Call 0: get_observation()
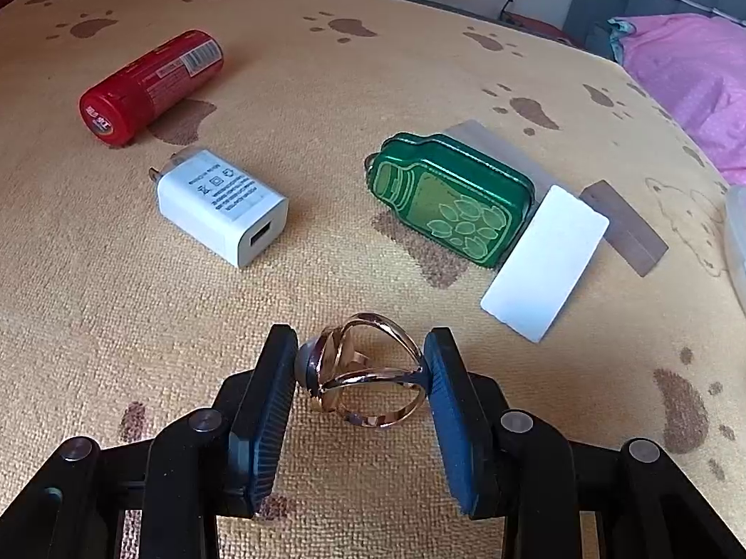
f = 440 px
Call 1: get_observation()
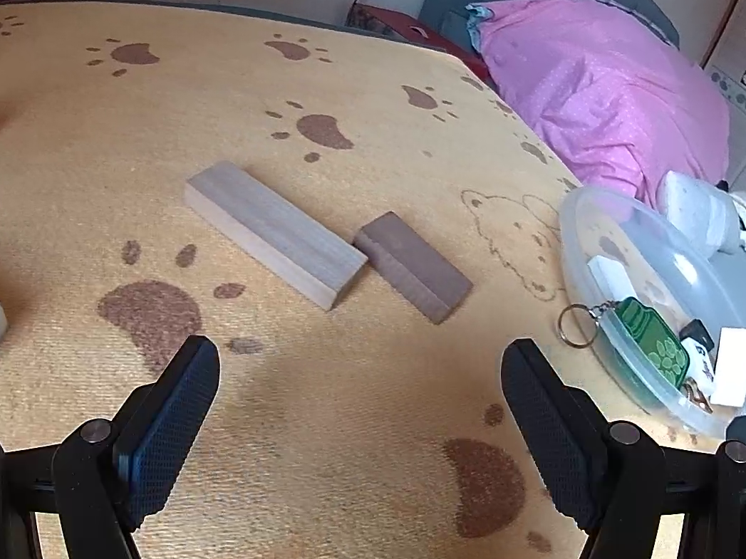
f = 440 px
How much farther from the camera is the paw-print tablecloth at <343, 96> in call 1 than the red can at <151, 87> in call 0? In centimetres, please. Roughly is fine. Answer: 16 centimetres
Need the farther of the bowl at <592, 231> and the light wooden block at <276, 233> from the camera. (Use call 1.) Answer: the bowl
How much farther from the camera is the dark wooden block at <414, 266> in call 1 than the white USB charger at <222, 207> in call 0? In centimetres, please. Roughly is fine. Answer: 6 centimetres
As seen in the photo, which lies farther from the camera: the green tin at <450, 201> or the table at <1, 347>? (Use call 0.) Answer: the green tin
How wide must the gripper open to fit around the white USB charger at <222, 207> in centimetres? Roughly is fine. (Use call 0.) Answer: 3 centimetres
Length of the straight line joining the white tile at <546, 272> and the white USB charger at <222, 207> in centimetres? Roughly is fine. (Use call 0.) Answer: 13 centimetres
